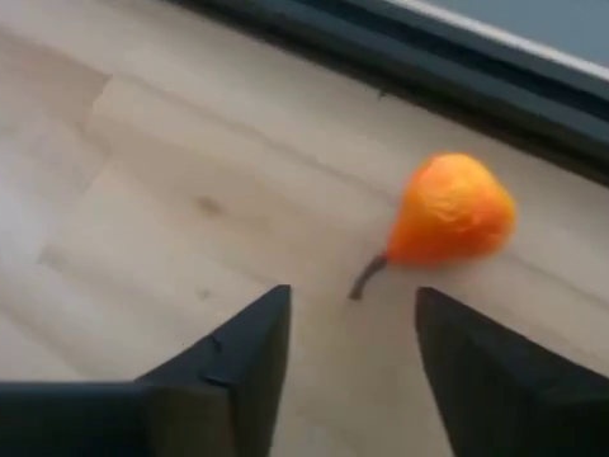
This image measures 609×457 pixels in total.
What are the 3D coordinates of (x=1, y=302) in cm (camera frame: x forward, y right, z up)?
(14.4, -10.3, -2.5)

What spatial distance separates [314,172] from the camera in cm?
13.9

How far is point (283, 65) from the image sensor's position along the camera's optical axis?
0.500ft

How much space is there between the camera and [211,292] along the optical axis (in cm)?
13.3

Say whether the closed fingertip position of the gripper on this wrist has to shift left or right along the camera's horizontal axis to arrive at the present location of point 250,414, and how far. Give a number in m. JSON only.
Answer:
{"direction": "left", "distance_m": 0.025}

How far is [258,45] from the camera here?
15.7cm

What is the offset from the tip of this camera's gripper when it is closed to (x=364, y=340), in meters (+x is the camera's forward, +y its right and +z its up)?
(0.013, 0.002, -0.014)

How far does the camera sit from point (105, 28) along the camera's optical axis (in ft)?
0.560

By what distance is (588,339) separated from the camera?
11.2cm

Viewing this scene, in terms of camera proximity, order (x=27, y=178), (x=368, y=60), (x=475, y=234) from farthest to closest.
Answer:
1. (x=27, y=178)
2. (x=368, y=60)
3. (x=475, y=234)

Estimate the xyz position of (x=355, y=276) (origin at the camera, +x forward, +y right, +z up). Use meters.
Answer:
(0.127, 0.016, -0.015)

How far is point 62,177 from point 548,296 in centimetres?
16.9

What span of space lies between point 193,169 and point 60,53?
0.269 ft

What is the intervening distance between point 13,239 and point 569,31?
210 mm

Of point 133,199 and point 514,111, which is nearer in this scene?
point 514,111

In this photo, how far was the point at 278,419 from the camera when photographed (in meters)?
0.119

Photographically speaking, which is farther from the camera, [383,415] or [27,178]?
[27,178]

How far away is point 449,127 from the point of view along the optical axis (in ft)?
0.445

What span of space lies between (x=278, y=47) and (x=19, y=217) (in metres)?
0.113

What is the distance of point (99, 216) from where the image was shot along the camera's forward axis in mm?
147

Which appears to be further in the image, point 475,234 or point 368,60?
point 368,60

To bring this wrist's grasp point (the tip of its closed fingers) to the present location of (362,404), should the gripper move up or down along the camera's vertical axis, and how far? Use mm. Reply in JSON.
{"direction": "down", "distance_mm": 31}

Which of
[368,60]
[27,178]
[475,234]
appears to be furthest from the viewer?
[27,178]

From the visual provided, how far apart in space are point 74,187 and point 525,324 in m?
0.158

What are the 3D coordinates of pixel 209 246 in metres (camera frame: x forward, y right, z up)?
(0.137, -0.031, -0.006)

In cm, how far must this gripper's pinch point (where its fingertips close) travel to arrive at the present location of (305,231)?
3.5
